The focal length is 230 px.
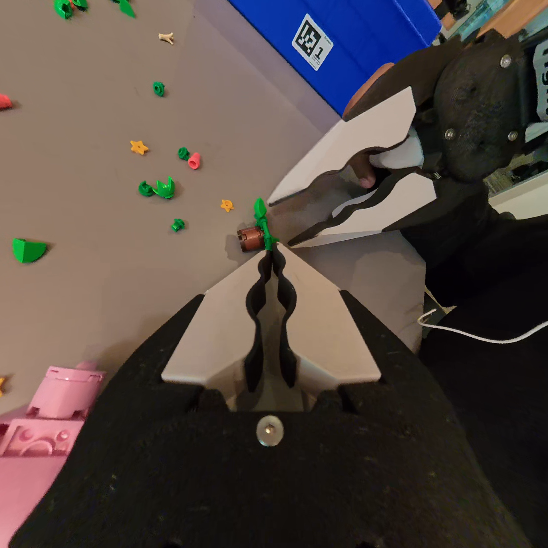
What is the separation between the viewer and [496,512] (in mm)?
43

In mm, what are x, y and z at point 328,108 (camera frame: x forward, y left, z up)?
(301, -72, 216)

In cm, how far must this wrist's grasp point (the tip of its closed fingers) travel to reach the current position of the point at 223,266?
3.6

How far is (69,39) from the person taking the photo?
149mm

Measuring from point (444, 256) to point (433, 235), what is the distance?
0.04 metres

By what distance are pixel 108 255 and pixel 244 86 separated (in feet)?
0.69

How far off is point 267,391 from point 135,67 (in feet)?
0.81

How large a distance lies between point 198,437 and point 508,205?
325.7cm

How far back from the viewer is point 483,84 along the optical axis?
0.424 ft

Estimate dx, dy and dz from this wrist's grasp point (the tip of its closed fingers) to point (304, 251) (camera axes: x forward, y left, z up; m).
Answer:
(0.047, -0.027, 0.005)

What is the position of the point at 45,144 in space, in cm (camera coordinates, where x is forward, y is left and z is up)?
(12.4, 12.3, 7.0)

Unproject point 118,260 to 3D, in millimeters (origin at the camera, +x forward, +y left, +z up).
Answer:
(125, 85, 7)

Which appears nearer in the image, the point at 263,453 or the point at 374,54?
the point at 263,453

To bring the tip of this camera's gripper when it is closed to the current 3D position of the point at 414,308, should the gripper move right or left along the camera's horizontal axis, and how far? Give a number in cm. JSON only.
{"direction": "right", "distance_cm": 15.8}

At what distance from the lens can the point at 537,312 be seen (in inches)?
7.24

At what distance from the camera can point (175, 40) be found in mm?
197

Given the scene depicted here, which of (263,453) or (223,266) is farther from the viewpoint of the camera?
(223,266)

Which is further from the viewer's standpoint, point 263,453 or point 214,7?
point 214,7

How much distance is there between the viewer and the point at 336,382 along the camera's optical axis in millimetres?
64

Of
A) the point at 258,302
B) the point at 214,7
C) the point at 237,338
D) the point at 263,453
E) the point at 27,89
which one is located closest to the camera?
the point at 263,453

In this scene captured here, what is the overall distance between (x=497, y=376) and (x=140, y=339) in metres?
0.25

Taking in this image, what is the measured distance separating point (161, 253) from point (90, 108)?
10.2 centimetres

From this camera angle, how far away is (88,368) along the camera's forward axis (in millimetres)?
93

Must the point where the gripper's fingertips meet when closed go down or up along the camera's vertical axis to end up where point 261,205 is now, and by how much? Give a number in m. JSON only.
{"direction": "up", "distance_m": 0.033}

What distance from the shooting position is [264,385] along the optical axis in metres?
0.14

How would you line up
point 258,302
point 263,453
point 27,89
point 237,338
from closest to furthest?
point 263,453, point 237,338, point 258,302, point 27,89

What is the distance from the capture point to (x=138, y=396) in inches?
2.37
